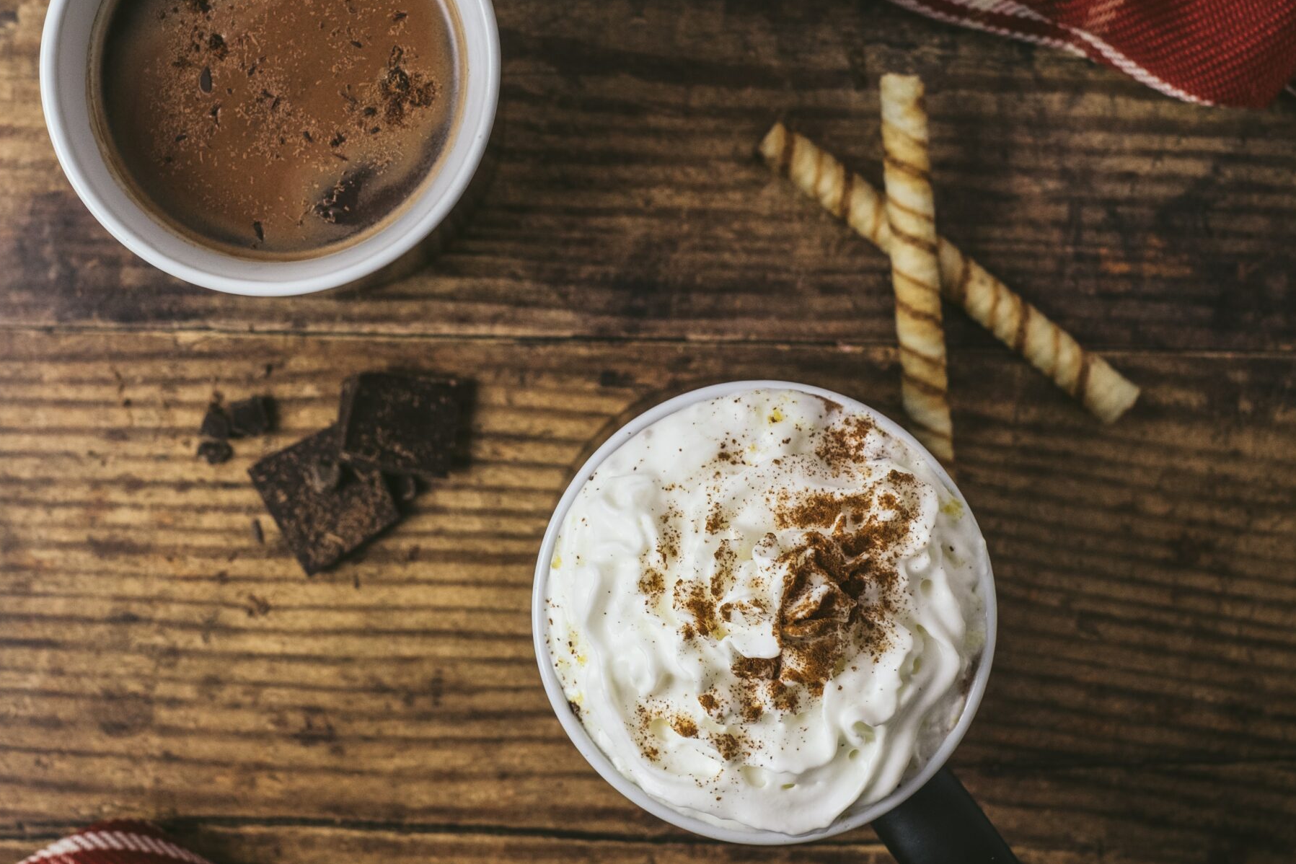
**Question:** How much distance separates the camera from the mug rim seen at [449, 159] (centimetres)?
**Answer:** 29.1 centimetres

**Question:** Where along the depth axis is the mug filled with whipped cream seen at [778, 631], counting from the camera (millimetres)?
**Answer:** 254 millimetres

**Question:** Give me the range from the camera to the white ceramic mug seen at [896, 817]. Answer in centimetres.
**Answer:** 26.1 centimetres

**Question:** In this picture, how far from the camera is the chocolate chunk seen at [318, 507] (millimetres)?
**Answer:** 320 millimetres

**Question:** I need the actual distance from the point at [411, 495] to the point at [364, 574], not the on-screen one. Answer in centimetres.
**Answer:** 2.2 centimetres

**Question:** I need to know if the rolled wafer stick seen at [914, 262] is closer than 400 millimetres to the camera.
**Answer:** yes

